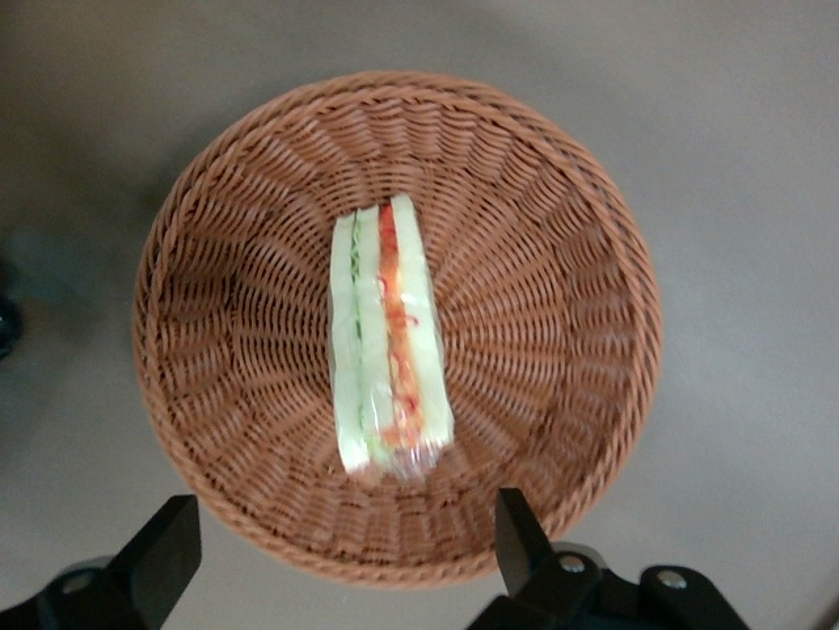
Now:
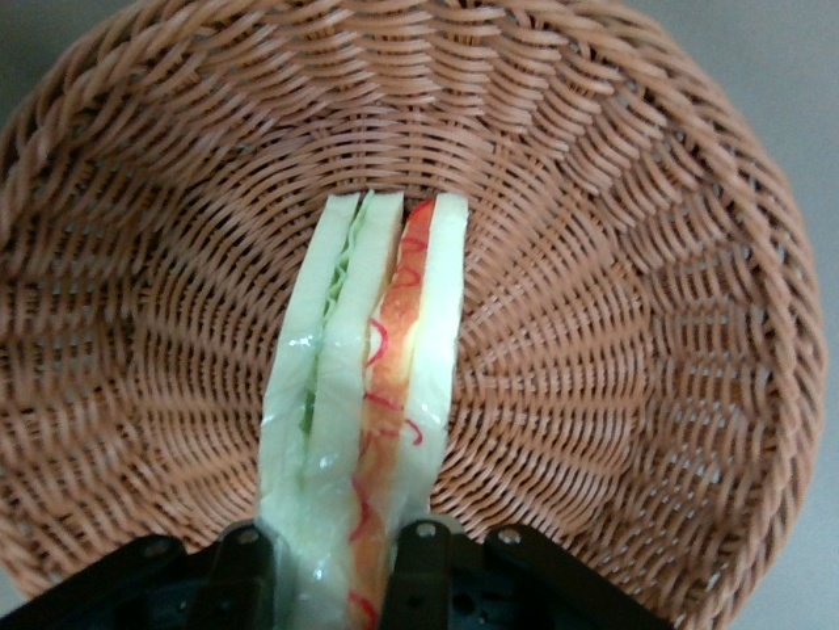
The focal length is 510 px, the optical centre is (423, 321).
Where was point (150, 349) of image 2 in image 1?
[244, 348]
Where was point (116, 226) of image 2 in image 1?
[211, 275]
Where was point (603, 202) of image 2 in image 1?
[501, 186]
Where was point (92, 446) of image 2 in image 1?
[223, 415]
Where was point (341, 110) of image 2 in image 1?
[326, 172]
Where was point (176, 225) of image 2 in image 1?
[244, 266]
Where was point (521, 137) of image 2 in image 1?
[438, 159]
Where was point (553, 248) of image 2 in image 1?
[476, 222]
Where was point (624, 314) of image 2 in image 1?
[534, 252]
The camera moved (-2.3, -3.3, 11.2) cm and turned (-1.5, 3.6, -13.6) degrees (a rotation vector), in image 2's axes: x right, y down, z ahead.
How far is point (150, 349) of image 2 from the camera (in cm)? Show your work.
In image 1: (244, 348)
Lens distortion: small
Without the rotation = (244, 348) rotated by (1.5, -3.6, 13.6) degrees = (208, 288)
Disparity in y = 288 - 349 = -61 px
Pixels from centre = 288 - 321 = -33 px
Depth = (focal length * move down - pixels from centre * move ahead) / disparity = (510 * (-3.3) - (-33) * 11.2) / (-61) = (-1683 - (-369.6)) / (-61) = -1313.4 / (-61) = 21.5 cm
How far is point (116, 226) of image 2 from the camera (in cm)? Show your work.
In image 1: (211, 275)
Lens distortion: small
Without the rotation = (211, 275) rotated by (1.5, -3.6, 13.6) degrees = (191, 206)
Disparity in x = 191 - 116 = 75 px
Pixels from centre = 191 - 423 = -232 px
Depth = (focal length * move right - pixels from centre * move ahead) / disparity = (510 * (-2.3) - (-232) * 11.2) / 75 = (-1173 - (-2598.4)) / 75 = 1425.4 / 75 = 19.0 cm
